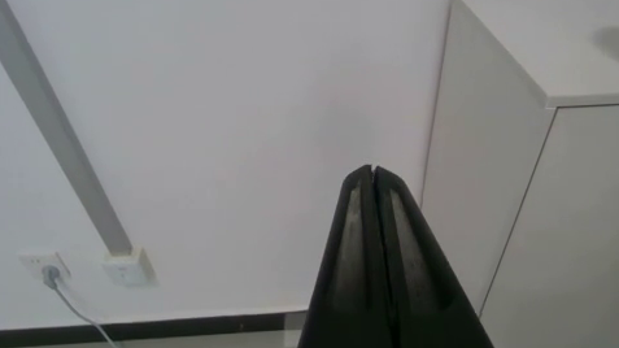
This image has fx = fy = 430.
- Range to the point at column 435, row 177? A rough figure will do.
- roughly 58 cm
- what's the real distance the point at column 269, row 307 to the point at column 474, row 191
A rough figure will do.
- roughly 53 cm
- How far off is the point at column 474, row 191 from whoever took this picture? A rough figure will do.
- roughly 43 cm
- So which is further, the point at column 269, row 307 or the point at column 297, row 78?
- the point at column 269, row 307
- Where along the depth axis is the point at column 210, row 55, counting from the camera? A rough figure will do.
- roughly 51 cm
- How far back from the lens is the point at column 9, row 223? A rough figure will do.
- roughly 68 cm
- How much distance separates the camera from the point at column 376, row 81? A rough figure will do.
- roughly 54 cm
